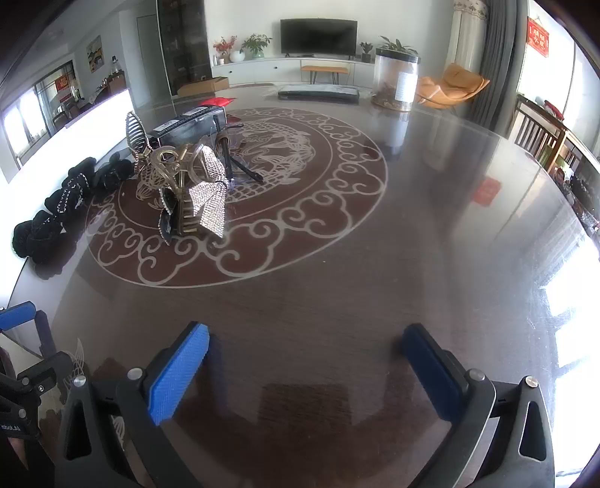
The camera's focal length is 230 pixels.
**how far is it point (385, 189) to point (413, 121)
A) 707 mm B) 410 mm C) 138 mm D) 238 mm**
D)

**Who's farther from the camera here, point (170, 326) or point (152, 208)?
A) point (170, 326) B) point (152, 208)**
B)

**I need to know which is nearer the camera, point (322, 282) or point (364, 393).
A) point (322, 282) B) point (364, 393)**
B)

